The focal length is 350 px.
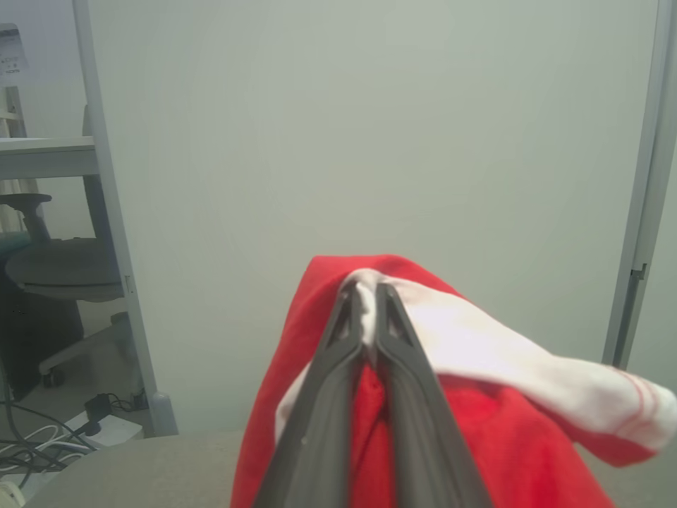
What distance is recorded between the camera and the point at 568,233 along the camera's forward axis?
62.1 cm

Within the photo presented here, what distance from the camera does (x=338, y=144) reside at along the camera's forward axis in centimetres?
61.4

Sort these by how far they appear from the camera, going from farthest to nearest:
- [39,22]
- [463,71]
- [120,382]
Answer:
1. [120,382]
2. [39,22]
3. [463,71]

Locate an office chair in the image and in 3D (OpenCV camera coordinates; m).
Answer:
[57,264], at (-0.818, 0.031, 1.071)

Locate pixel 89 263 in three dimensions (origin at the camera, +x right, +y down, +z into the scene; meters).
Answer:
(-0.733, 0.029, 1.086)

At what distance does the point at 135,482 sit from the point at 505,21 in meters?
0.824

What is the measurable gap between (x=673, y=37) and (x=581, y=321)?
0.539m

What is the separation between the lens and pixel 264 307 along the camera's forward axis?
0.689 metres

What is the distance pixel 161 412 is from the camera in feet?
2.480

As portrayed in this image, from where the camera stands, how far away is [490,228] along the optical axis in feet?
2.062

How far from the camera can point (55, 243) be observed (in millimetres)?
1235

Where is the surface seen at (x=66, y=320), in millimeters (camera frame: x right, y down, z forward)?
(-1005, 248, 1350)

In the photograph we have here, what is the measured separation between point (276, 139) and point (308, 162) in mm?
65

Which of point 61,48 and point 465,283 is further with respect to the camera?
point 61,48

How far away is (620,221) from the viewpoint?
0.609m

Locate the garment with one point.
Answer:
(508,395)

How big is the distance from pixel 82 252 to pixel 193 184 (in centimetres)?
69.9

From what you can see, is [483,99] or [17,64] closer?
[483,99]

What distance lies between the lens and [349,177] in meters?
0.625
